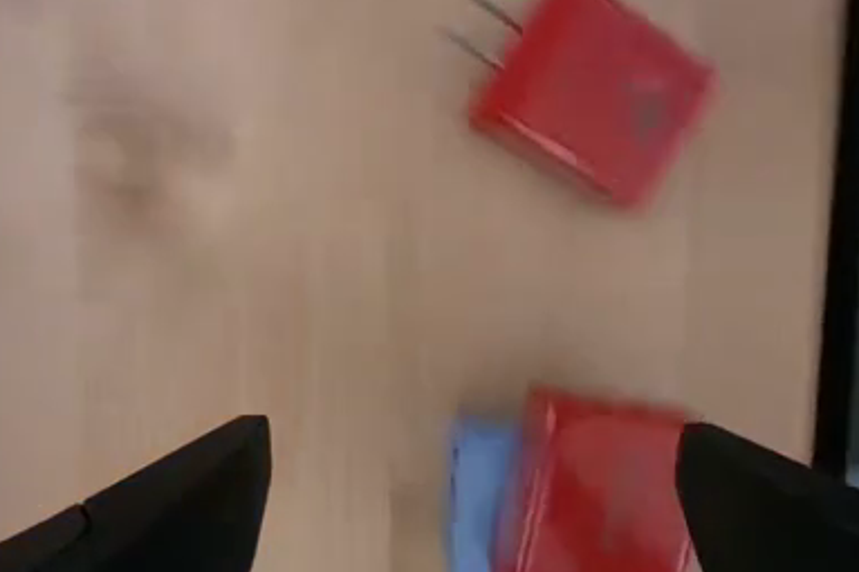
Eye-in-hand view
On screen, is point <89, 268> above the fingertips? Yes.
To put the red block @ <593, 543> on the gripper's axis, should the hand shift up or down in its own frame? In the tool frame, pointing straight at the red block @ <593, 543> requires the gripper to move down.
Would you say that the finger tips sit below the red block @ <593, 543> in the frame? No.
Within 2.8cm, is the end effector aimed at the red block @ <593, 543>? no
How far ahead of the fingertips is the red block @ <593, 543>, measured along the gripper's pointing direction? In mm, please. The forward distance from the fingertips along the approach axis to the red block @ <593, 543> is 57mm.
